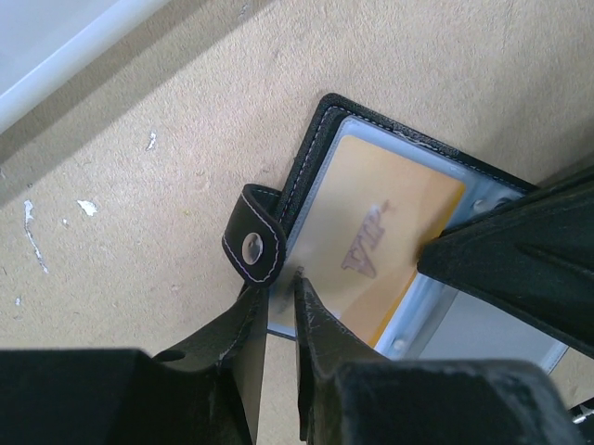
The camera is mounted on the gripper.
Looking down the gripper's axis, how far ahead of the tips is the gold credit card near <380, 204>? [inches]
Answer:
approx. 0.8in
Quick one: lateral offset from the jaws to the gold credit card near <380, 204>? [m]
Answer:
0.040m right
